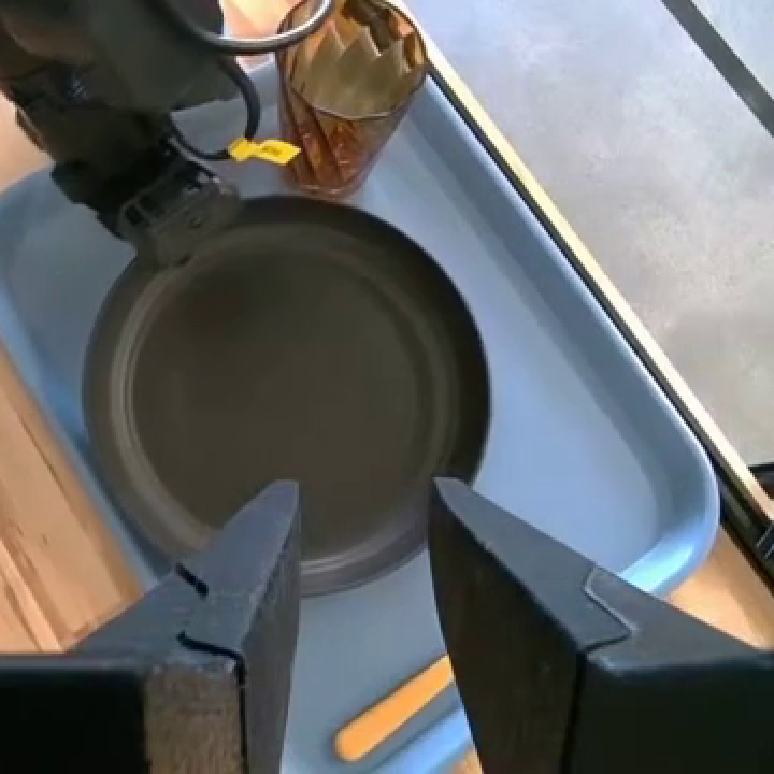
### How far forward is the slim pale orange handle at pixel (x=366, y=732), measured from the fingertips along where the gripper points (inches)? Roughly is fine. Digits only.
9

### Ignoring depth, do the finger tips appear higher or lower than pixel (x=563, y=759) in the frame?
higher

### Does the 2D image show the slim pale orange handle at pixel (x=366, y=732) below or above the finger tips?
below

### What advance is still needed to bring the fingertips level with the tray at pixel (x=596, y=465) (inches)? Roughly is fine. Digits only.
13

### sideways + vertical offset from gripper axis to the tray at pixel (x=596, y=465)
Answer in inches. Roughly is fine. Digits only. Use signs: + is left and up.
[-7, -6]

